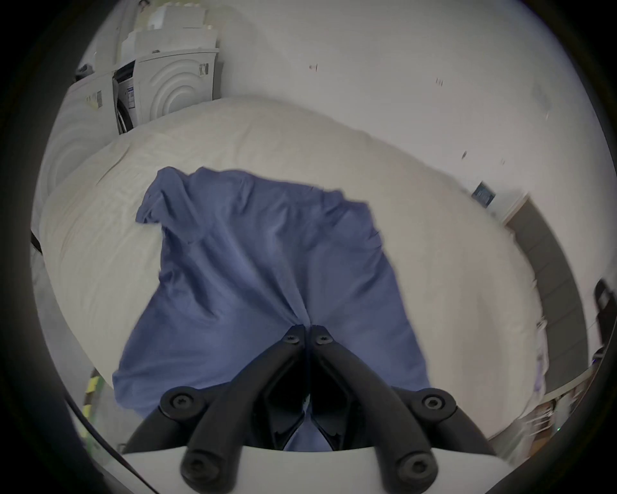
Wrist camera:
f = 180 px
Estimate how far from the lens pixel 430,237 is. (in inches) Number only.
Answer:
13.9
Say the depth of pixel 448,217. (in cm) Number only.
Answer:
44.9
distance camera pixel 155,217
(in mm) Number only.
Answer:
209
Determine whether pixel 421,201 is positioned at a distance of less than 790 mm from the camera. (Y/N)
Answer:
Y
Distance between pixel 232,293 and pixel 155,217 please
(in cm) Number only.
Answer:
17.8
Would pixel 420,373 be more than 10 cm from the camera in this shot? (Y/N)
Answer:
Y
